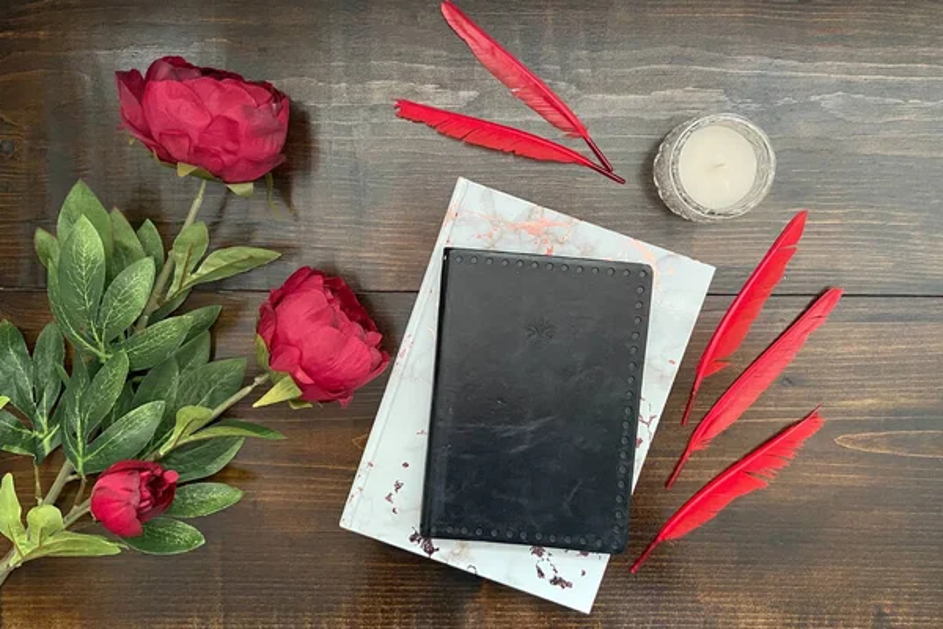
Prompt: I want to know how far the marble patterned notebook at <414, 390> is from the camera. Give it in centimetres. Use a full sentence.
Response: The marble patterned notebook at <414, 390> appears at a camera distance of 97.1cm.

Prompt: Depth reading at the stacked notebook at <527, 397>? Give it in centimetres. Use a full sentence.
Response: In camera coordinates, the stacked notebook at <527, 397> has a depth of 95.1cm.

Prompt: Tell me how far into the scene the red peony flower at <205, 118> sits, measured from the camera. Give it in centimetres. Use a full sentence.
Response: Looking through the camera, the red peony flower at <205, 118> is about 85.8cm away.

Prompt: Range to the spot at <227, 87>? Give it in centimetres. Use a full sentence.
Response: The camera is separated from the spot at <227, 87> by 87.0cm.

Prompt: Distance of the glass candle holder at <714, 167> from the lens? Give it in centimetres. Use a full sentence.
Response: The z-distance from the camera to the glass candle holder at <714, 167> is 93.8cm.

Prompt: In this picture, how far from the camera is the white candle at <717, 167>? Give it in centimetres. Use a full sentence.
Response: The distance between the lens and the white candle at <717, 167> is 93.8cm.

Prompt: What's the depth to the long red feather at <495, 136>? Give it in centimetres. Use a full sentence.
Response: The distance between the lens and the long red feather at <495, 136> is 95.4cm.

